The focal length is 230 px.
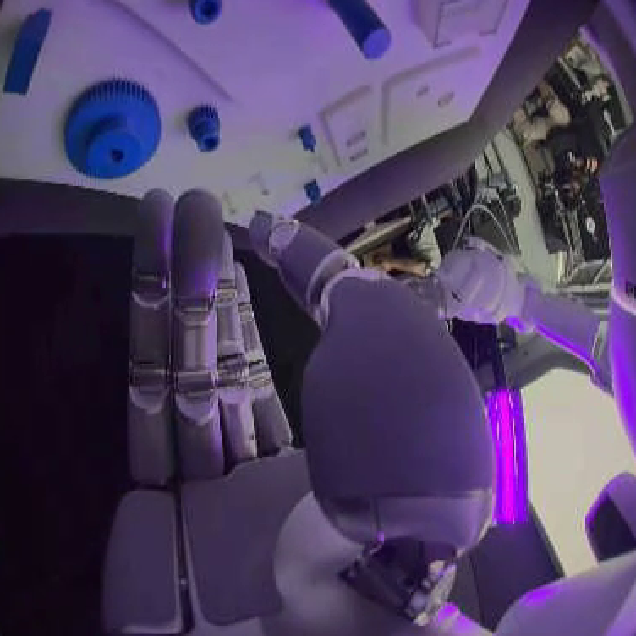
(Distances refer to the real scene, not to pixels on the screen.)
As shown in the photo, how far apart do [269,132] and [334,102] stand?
0.06 m

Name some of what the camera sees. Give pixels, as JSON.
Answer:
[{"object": "blue gear", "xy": [112, 126]}]

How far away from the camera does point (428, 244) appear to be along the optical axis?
1552 mm

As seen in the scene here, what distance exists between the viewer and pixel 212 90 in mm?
117

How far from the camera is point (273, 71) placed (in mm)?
121

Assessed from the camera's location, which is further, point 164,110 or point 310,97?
point 310,97

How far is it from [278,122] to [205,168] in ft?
0.25

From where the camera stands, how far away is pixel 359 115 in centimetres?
19.9

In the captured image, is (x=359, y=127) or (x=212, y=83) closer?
(x=212, y=83)

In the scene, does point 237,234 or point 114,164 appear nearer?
point 114,164

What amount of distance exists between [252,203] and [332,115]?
14.6 centimetres

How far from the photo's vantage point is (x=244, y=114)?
15.0 cm

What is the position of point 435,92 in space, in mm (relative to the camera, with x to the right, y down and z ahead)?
(141, -207, 198)

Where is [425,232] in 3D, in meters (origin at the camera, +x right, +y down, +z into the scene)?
(0.765, -0.480, 1.491)

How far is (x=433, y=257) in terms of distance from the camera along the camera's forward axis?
5.081ft

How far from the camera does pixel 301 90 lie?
0.15 m

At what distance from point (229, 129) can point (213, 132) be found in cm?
4.2

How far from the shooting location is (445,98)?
214 mm
